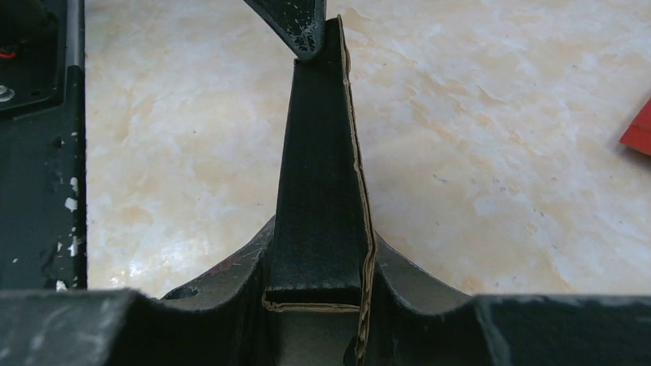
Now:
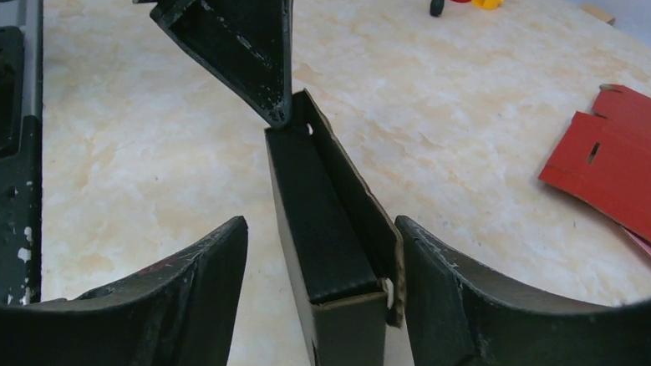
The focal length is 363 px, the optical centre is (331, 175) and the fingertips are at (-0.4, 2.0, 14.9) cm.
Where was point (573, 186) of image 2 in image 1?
out of view
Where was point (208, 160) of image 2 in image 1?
[246, 112]
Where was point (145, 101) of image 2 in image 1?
[184, 50]
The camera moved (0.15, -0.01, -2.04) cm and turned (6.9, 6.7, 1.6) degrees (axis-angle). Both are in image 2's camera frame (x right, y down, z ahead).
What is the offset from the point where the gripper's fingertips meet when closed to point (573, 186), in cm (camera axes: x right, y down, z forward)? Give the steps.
In image 1: out of view, so can't triangulate
Depth by eye ≈ 28.2 cm
Right of the camera ≈ 19.1 cm
Down from the camera ≈ 0.9 cm
From the fingertips = (right, down, depth) - fingertips = (19.1, 0.9, 28.2) - (-0.4, 2.0, 14.9) = (19.5, -1.1, 13.3) cm
Between the fingers? no
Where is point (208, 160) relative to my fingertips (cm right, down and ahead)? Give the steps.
In image 1: (246, 112)
Lens distortion: small
Corrected for the turn = (246, 112) rotated by (-6.9, -6.7, -1.6) degrees = (200, 158)
Shift in x = 200 - 208 = -8 px, too small to triangulate
Depth by eye ≈ 29.7 cm
Right of the camera = (x - centre x) * depth / focal length = (208 - 331) * 29.7 / 363 = -10.1 cm
Down from the camera = (y - centre y) * depth / focal length = (160 - 175) * 29.7 / 363 = -1.2 cm
From the fingertips = (right, down, depth) - fingertips = (-10.1, -1.2, 29.7) - (-0.4, 2.0, 14.9) = (-9.7, -3.2, 14.8) cm
Between the fingers? no
